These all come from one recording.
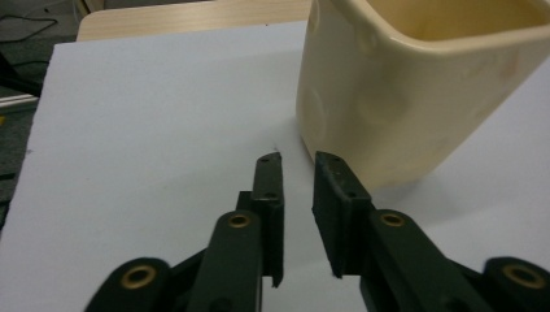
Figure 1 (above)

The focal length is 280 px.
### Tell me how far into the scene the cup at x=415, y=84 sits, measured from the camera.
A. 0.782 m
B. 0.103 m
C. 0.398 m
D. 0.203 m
B

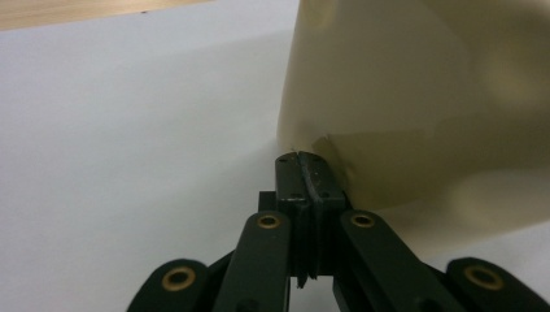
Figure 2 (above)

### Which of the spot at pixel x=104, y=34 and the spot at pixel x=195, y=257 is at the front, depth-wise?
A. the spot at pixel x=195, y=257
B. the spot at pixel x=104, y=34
A

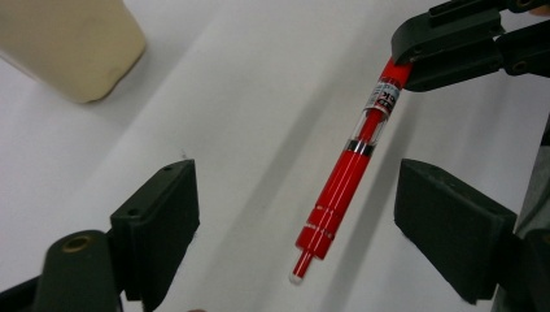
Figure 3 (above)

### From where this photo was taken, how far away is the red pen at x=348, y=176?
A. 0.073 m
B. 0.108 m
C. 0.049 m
B

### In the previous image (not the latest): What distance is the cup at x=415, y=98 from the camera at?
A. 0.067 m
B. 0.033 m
A

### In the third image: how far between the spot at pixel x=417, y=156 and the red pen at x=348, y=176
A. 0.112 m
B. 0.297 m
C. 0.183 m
A

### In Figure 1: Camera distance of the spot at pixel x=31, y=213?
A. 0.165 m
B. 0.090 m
A

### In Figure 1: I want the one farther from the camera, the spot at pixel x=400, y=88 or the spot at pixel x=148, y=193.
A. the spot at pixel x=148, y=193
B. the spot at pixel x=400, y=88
A

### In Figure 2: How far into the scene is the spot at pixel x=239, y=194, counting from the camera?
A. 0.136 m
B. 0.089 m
A

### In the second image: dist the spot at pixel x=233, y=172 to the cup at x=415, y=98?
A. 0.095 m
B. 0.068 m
A

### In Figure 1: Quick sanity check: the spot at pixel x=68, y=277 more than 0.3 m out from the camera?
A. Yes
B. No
B

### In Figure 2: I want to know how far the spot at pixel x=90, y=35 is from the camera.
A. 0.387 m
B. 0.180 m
B

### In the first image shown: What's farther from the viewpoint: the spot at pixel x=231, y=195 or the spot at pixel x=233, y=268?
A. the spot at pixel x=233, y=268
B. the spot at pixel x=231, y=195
B

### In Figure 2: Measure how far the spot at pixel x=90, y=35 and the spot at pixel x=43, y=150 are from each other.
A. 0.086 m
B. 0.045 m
A

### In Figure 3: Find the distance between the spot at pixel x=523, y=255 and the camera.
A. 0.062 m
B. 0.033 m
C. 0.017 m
A

